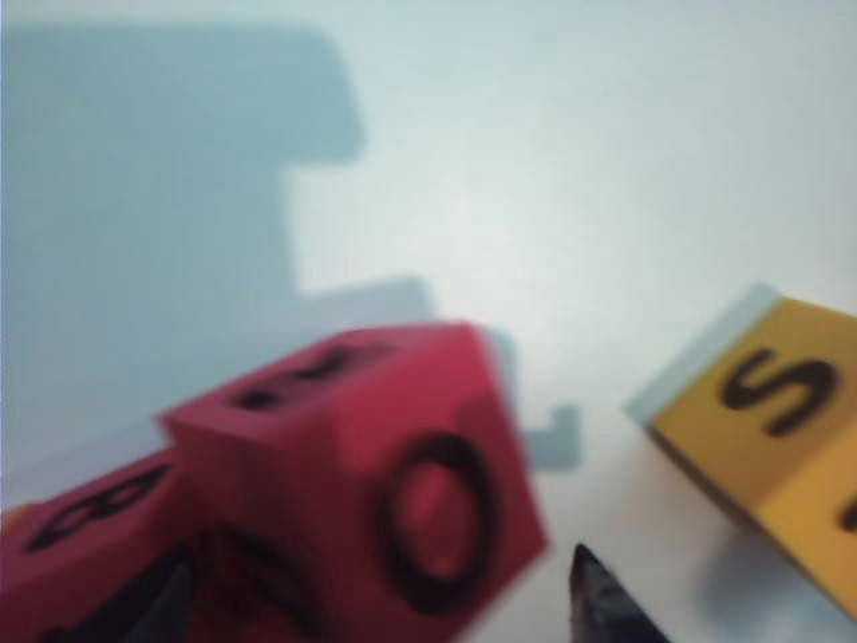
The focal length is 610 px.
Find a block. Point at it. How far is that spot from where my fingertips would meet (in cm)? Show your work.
Where the fingertips would meet: at (380, 566), depth ≈ 9.5 cm
Block: at (362, 462), depth ≈ 9.6 cm
Forward = object depth − fingertip depth = 9.6 − 9.5 = 0.1 cm
Right of the fingertips ≈ -0.3 cm
Down from the fingertips ≈ -1.6 cm
Distance = √(forward² + right² + down²) = √(0.1² + (-0.3)² + (-1.6)²) = 1.6 cm
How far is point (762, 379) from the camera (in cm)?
14.7
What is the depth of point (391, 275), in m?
0.158
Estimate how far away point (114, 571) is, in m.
0.115
